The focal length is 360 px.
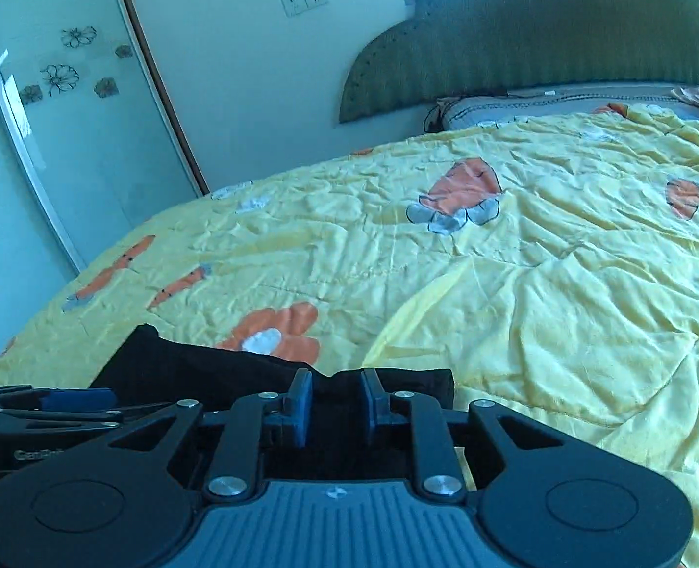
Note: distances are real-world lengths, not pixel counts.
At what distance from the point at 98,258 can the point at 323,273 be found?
66.6 centimetres

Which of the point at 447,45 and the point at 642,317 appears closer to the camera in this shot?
the point at 642,317

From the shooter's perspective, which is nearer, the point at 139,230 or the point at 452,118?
the point at 139,230

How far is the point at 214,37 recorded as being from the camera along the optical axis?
1227mm

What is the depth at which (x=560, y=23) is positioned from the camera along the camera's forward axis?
858 mm

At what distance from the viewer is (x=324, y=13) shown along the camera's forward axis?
3.644 ft

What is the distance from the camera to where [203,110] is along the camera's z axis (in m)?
1.44

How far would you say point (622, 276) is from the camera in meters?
0.20

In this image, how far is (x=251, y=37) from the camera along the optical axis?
47.67 inches

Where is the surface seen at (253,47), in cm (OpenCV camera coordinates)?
(-37.7, -96.0, 123.6)

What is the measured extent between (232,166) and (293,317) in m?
1.49

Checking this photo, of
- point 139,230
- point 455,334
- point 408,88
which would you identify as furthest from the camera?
point 408,88

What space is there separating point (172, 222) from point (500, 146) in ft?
2.08

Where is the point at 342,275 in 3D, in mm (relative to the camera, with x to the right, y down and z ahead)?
(-6, -7, 314)

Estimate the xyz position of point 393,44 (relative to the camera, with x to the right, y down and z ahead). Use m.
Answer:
(0.158, -0.839, 1.096)

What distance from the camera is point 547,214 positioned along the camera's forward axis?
0.29m

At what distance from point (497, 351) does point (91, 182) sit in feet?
4.67

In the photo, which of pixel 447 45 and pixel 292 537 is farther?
pixel 447 45

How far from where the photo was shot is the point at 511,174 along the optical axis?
1.276ft

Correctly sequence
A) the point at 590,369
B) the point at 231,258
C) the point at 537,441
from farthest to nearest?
the point at 231,258, the point at 590,369, the point at 537,441

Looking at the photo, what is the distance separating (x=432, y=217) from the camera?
1.158ft

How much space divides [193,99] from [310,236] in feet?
4.70

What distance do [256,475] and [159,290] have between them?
1.433 feet
